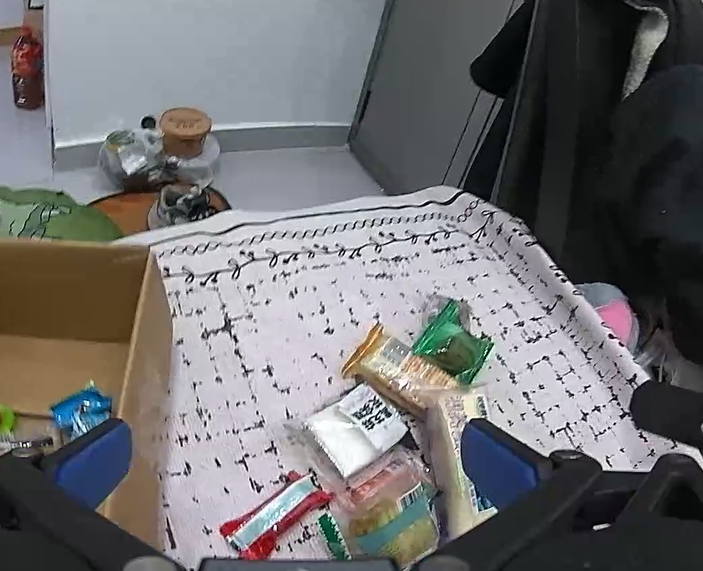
the patterned tablecloth at (303, 291) depth value - 43 cm
line length the blue packet at (80, 410) to pixel (317, 439) - 16 cm
the orange cracker pack at (391, 369) to the red stick at (276, 515) depth separation - 9 cm
the green wrapper at (452, 342) distance from lens - 38 cm
depth diff pixel (493, 361) - the white packet at (357, 437) - 10 cm
nearer of the blue packet at (80, 410) and pixel (241, 225) - the blue packet at (80, 410)
depth of the open cardboard box at (32, 285) - 30 cm
pixel (643, 132) or pixel (395, 382) in front - pixel (395, 382)
